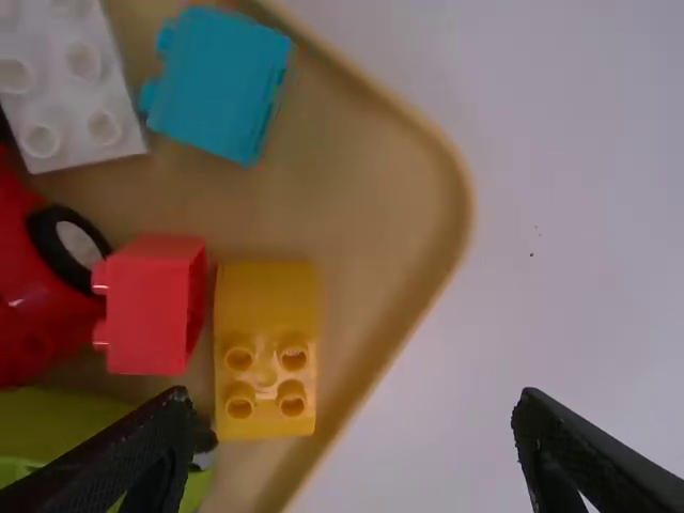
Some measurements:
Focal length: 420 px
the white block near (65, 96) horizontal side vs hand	left
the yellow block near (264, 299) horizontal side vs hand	left
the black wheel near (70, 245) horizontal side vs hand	left
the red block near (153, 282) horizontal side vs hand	left
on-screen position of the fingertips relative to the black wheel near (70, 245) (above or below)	below
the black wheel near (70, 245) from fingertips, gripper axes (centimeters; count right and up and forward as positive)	[-7.5, 2.8, 3.1]
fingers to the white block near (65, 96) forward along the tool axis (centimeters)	5.0
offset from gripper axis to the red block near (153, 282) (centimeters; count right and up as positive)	[-5.1, 2.0]
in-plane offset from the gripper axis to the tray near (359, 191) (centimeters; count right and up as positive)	[0.2, 3.1]
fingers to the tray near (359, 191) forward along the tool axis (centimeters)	6.8
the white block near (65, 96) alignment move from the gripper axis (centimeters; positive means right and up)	[-7.8, 6.3]
